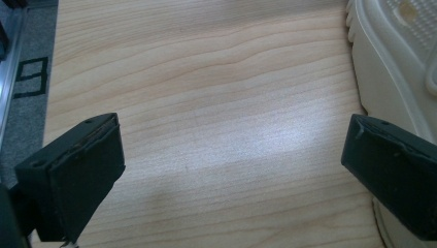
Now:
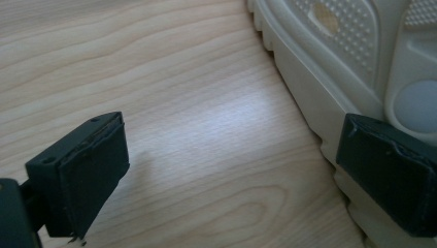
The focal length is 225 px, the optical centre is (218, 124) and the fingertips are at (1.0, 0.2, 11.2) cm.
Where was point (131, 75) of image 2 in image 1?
[254, 82]
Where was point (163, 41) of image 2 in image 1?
[279, 56]
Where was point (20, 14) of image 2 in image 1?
[166, 26]
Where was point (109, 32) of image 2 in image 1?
[235, 44]
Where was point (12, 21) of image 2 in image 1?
[161, 30]
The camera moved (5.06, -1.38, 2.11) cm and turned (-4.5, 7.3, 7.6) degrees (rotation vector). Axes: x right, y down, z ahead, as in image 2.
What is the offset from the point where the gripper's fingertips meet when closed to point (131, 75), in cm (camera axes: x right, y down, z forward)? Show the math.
In image 1: (254, 82)
Lens distortion: small
With the camera's turn undone = (254, 82) rotated by (4.5, -7.3, -7.6) degrees = (218, 61)
Shift in x = 218 - 131 = 87 px
Pixels from centre = 218 - 218 = 0 px
Depth = (focal length * move right - pixels from centre * move ahead) / shift = (225 * 5.06 - 0 * 2.11) / 87 = (1138.5 - 0) / 87 = 1138.5 / 87 = 13.1 cm
Right of the camera = (x - centre x) * depth / focal length = (131 - 218) * 13.1 / 225 = -5.1 cm
Down from the camera = (y - centre y) * depth / focal length = (75 - 124) * 13.1 / 225 = -2.9 cm
From the fingertips = (right, down, depth) - fingertips = (-5.1, -2.9, 13.1) - (1.0, 0.2, 11.2) = (-6.1, -3.1, 1.9) cm
Between the fingers? no
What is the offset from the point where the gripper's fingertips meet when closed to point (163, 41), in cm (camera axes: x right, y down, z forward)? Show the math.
In image 1: (279, 56)
Lens distortion: small
With the camera's turn undone = (279, 56) rotated by (4.5, -7.3, -7.6) degrees = (240, 32)
Shift in x = 240 - 163 = 77 px
Pixels from centre = 240 - 218 = 22 px
Depth = (focal length * move right - pixels from centre * move ahead) / shift = (225 * 5.06 - 22 * 2.11) / 77 = (1138.5 - 46.42) / 77 = 1092.08 / 77 = 14.2 cm
Right of the camera = (x - centre x) * depth / focal length = (163 - 218) * 14.2 / 225 = -3.5 cm
Down from the camera = (y - centre y) * depth / focal length = (41 - 124) * 14.2 / 225 = -5.2 cm
From the fingertips = (right, down, depth) - fingertips = (-3.5, -5.2, 14.2) - (1.0, 0.2, 11.2) = (-4.5, -5.4, 3.0) cm
Between the fingers? no
